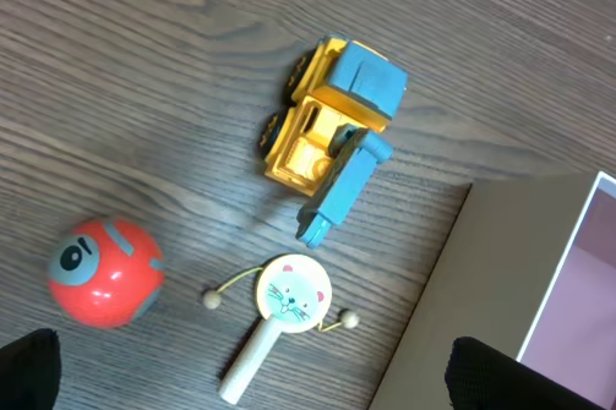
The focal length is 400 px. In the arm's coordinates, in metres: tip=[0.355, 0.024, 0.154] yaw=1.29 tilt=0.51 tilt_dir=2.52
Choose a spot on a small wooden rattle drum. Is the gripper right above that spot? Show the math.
Small wooden rattle drum: at (294, 283)
Going straight down, the gripper lands at: (209, 266)
Offset right in the picture ≈ 0.055 m
Offset up in the picture ≈ -0.010 m
Picture right, in the arm's axes = (cos(yaw), sin(yaw)) = (cos(1.29), sin(1.29)) = (0.277, 0.961)
Picture up, in the arm's axes = (-sin(yaw), cos(yaw)) = (-0.961, 0.277)
Move = offset right × picture right + offset up × picture up = 0.055 × (0.277, 0.961) + (-0.010) × (-0.961, 0.277) = (0.025, 0.050) m
Target = tip + move = (0.355, 0.024) + (0.025, 0.050) = (0.380, 0.074) m
Length of the move = √(0.025² + 0.050²) = 0.056 m
Lined up (within 0.02 m)? 0.056 ≥ 0.02, so no
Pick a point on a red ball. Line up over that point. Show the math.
Red ball: at (105, 271)
Going straight down, the gripper lands at: (209, 266)
Offset right in the picture ≈ -0.055 m
Offset up in the picture ≈ 0.005 m
Picture right, in the arm's axes = (cos(yaw), sin(yaw)) = (cos(1.29), sin(1.29)) = (0.277, 0.961)
Picture up, in the arm's axes = (-sin(yaw), cos(yaw)) = (-0.961, 0.277)
Move = offset right × picture right + offset up × picture up = -0.055 × (0.277, 0.961) + 0.005 × (-0.961, 0.277) = (-0.020, -0.051) m
Target = tip + move = (0.355, 0.024) + (-0.020, -0.051) = (0.335, -0.027) m
Length of the move = √((-0.020)² + (-0.051)²) = 0.055 m
Lined up already (within 0.02 m)? 0.055 ≥ 0.02, so no
